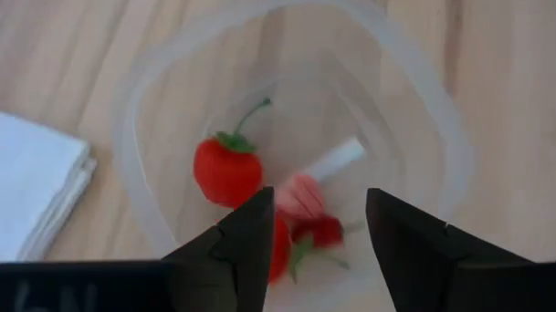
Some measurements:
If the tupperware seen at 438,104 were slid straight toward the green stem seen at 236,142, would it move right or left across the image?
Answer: Left
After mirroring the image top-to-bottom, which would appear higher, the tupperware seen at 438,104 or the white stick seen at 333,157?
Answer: The white stick
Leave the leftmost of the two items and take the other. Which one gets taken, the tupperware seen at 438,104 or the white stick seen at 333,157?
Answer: The tupperware
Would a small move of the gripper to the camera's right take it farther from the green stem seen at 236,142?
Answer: Yes
